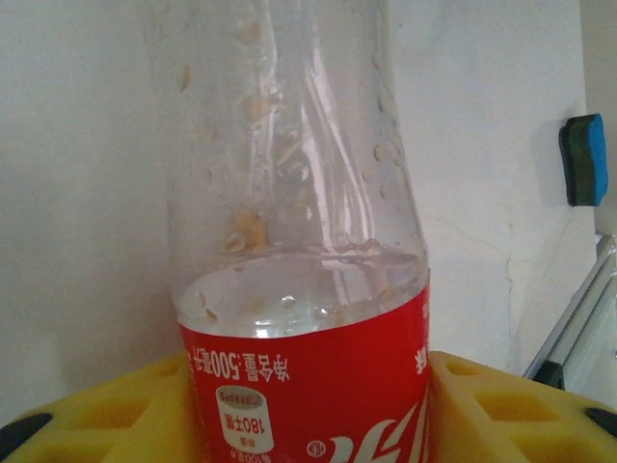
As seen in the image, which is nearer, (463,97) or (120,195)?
(120,195)

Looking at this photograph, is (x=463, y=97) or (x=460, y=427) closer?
(x=460, y=427)

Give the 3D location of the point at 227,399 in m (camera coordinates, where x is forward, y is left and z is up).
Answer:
(0.066, 0.014, -0.030)

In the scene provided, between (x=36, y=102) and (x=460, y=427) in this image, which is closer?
(x=460, y=427)

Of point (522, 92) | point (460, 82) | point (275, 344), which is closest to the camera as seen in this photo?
point (275, 344)

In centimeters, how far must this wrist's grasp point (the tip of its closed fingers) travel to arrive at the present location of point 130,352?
4.8

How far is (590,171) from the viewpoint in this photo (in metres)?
0.293

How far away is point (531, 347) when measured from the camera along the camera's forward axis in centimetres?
27.7

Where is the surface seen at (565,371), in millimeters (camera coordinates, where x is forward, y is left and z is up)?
(325, -222, -122)

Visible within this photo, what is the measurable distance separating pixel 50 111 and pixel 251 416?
0.259 feet

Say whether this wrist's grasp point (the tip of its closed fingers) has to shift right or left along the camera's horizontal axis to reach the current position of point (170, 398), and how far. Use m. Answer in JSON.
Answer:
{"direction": "left", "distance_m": 0.027}

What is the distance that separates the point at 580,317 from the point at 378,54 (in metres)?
0.337

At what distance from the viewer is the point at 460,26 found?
7.67 inches

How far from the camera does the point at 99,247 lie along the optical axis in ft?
0.303

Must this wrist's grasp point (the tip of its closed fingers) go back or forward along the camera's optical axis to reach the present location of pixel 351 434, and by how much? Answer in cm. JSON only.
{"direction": "back", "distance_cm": 2.9}

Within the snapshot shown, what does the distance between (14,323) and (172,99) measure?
65 millimetres

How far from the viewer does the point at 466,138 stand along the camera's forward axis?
20.2 centimetres

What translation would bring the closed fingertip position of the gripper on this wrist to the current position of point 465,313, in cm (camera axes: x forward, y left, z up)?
(11.6, -8.5, -1.1)

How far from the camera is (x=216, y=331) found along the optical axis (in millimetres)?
64

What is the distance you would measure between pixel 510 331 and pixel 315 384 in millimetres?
235

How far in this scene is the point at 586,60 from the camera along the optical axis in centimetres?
35.1

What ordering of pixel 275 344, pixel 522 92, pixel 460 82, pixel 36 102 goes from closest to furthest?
pixel 275 344
pixel 36 102
pixel 460 82
pixel 522 92

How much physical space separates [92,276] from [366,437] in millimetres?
72

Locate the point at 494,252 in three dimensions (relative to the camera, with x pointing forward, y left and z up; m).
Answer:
(0.229, -0.112, -0.013)

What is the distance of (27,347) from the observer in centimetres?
8.4

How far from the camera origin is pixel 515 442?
57 mm

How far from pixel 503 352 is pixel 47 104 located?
0.269 metres
